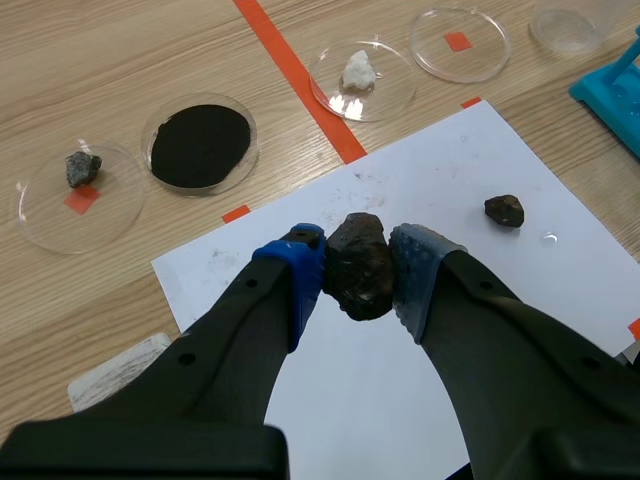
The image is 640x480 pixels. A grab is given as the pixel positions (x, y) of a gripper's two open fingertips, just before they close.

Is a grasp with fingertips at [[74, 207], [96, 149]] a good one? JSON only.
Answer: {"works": true}

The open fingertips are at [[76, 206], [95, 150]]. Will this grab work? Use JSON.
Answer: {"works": true}

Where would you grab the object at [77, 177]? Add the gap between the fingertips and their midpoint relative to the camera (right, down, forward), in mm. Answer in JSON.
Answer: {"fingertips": [[60, 177], [116, 177]], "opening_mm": 40, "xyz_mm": [-170, -50, 282]}

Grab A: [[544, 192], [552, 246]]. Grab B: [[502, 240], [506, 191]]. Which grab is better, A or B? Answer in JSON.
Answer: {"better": "B", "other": "misses"}

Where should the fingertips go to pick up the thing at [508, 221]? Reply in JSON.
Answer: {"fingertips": [[501, 190], [502, 240]]}

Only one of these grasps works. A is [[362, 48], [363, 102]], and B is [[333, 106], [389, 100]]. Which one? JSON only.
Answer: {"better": "A", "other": "misses"}

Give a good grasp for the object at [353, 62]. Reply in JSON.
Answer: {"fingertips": [[329, 74], [385, 74]]}

